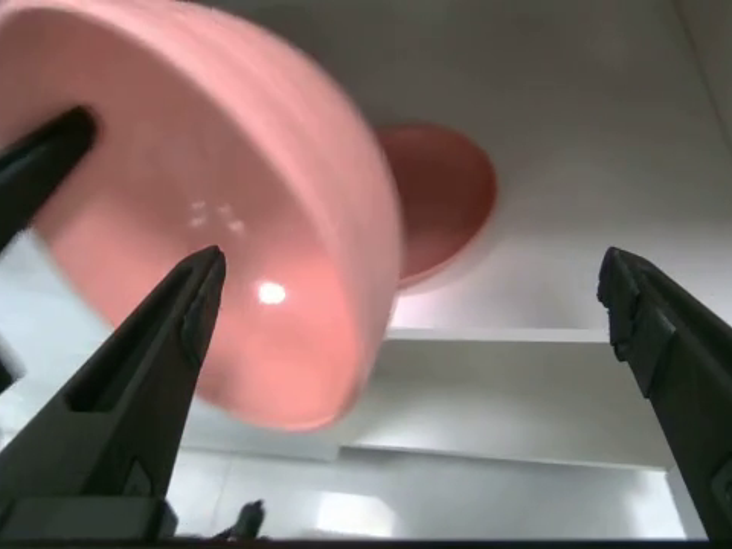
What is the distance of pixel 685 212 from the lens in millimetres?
322

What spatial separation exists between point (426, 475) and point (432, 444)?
0.113 metres

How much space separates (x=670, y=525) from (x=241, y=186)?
2.066 feet

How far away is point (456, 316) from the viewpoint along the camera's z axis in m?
0.329

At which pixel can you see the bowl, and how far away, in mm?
(200, 199), 188 mm

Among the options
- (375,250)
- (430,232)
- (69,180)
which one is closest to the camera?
(375,250)

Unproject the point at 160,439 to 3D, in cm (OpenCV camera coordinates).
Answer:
(-3.5, 2.8, 8.6)

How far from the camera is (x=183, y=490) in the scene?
2.490 feet

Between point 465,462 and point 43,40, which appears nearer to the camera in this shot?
point 43,40

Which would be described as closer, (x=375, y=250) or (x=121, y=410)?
(x=121, y=410)

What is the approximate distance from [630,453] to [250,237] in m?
0.491

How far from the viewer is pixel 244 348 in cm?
20.2

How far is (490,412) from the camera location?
1.861ft

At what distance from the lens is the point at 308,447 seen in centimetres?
58.3

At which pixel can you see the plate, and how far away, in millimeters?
(446, 182), 375 millimeters

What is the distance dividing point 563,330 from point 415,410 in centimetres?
32.3

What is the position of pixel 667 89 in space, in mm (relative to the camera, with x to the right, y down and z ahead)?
(239, -148, 387)

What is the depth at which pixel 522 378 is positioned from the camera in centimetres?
57.2

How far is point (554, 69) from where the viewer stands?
43.5cm
